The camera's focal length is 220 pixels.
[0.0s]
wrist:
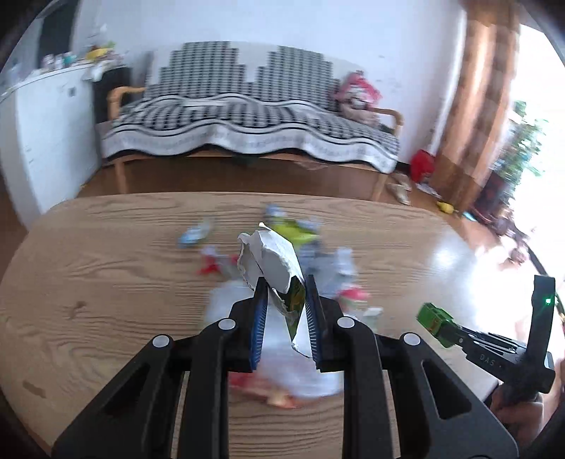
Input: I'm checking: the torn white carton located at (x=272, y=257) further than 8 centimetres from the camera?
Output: Yes
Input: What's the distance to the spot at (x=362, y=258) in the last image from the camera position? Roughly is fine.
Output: 37 centimetres, roughly.
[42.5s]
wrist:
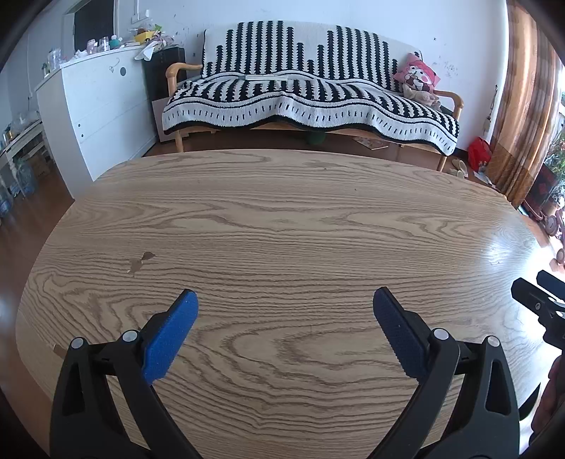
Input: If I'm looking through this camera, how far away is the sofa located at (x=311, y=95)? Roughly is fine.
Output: Around 86 centimetres.
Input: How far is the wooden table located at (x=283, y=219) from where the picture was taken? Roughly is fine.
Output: It's roughly 29 centimetres from the lens.
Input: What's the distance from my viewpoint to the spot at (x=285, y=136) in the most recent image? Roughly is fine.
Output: The depth is 153 centimetres.
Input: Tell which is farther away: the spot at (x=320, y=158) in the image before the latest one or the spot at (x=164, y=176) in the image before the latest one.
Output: I think the spot at (x=164, y=176) in the image before the latest one.
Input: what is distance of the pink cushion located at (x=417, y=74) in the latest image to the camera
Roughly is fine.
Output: It's roughly 98 centimetres from the lens.
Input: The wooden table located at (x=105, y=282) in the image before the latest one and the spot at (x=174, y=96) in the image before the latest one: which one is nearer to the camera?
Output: The wooden table located at (x=105, y=282) in the image before the latest one is closer to the camera.
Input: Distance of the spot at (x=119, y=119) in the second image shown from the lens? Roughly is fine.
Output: I'd say 97 centimetres.
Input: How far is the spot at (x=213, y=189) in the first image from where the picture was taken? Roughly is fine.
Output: 124 centimetres or so.
